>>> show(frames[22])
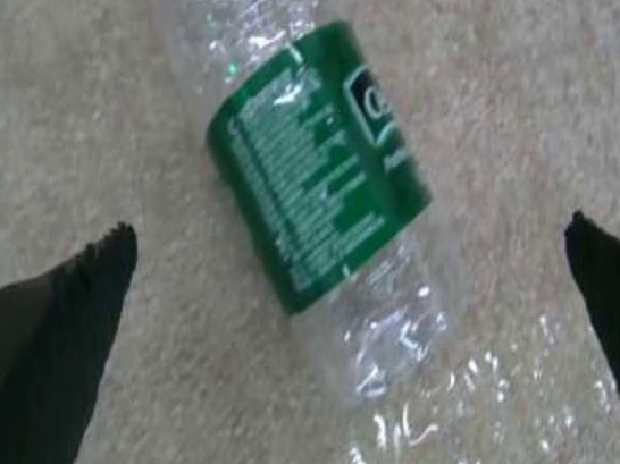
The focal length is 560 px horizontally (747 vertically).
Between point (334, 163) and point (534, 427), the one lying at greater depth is point (534, 427).
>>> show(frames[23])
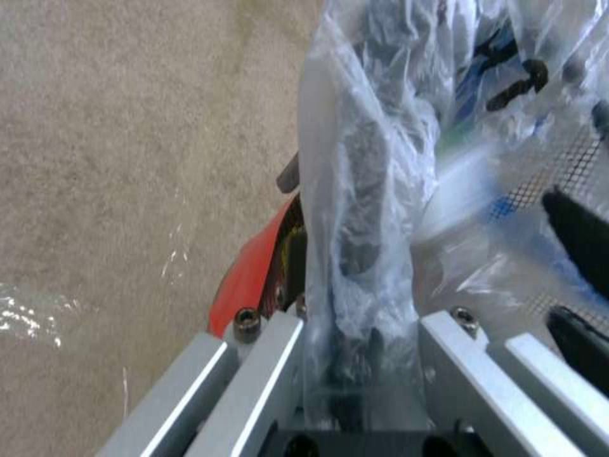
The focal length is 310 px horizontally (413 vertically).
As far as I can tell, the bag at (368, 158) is 95 millimeters from the camera.
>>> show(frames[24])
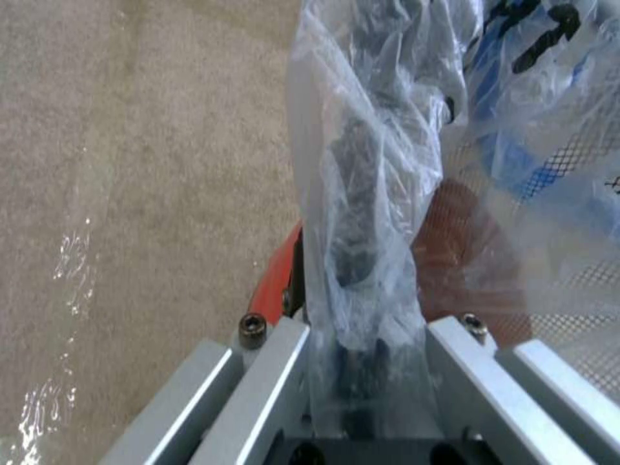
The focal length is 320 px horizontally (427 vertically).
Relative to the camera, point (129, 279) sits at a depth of 412 millimeters.
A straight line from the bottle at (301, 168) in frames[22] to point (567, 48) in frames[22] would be 182 millimeters long.
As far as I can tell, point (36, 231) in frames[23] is 363 millimeters from the camera.
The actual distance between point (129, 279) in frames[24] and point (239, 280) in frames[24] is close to 145 millimeters.
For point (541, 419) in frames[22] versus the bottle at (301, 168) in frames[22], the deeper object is point (541, 419) in frames[22].
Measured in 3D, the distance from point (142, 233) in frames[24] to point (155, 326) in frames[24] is 102 millimeters.
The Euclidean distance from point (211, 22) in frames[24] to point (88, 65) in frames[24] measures 254 millimeters.
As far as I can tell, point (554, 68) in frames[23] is 147 millimeters from the camera.
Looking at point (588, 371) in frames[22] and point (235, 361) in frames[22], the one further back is point (588, 371) in frames[22].
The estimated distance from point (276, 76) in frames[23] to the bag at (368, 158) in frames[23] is 653 millimeters.
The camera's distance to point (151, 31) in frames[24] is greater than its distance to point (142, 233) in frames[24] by 140 millimeters.
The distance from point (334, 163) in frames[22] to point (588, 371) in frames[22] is 156 millimeters.
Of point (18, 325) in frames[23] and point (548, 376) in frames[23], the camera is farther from point (18, 325) in frames[23].
